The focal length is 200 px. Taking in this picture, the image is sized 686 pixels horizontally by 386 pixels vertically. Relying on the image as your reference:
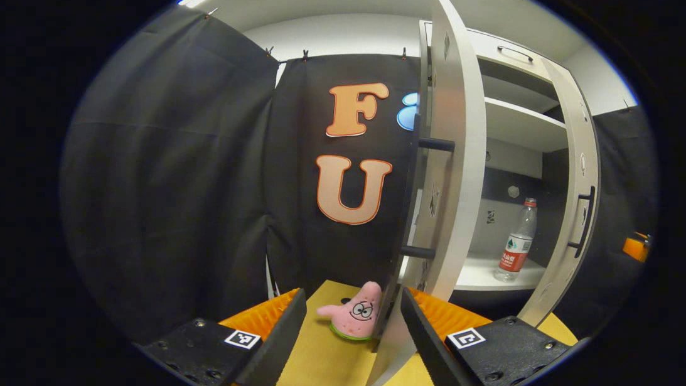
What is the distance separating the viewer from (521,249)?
0.977ft

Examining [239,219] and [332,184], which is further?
[332,184]

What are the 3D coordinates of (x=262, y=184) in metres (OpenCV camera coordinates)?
(-0.346, -0.043, 0.807)

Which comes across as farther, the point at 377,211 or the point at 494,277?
the point at 377,211

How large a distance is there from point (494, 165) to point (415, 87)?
53.0 centimetres

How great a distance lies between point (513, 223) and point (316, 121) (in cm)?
94.4

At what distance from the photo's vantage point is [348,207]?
83.8cm

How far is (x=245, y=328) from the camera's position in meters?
0.076

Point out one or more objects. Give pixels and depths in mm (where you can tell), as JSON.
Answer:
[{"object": "yellow wooden floor", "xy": [326, 368]}, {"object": "pink star-shaped plush toy", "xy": [354, 312], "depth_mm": 483}]

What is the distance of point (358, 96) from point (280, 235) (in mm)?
791

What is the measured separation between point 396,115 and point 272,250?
2.848 ft

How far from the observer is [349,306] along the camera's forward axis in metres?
0.507

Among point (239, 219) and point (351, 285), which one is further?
point (351, 285)

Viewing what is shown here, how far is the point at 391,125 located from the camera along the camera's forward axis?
0.782 m

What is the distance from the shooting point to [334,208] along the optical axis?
0.855m

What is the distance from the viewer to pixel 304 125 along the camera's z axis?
885 millimetres

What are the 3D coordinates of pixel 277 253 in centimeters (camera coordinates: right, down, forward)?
(-30.6, 31.2, 85.1)

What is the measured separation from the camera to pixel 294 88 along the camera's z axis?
0.884 metres
